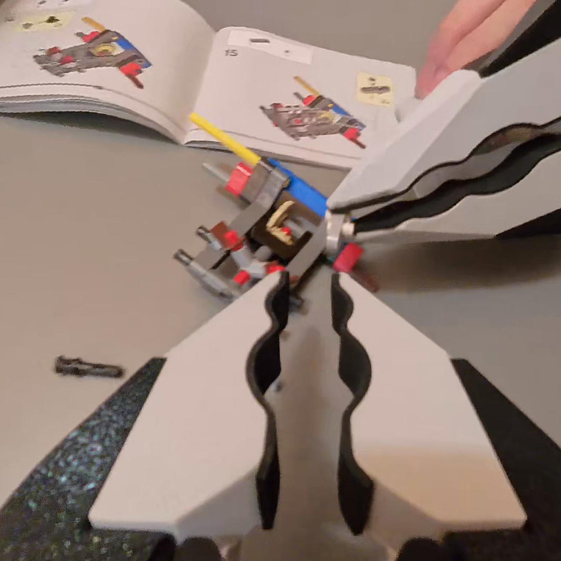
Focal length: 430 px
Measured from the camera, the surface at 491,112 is 0.145 metres away.
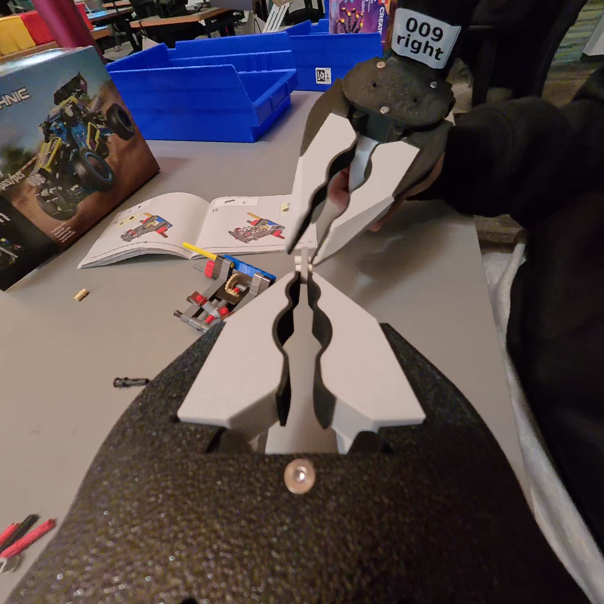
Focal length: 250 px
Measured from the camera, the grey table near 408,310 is 0.206 metres away.
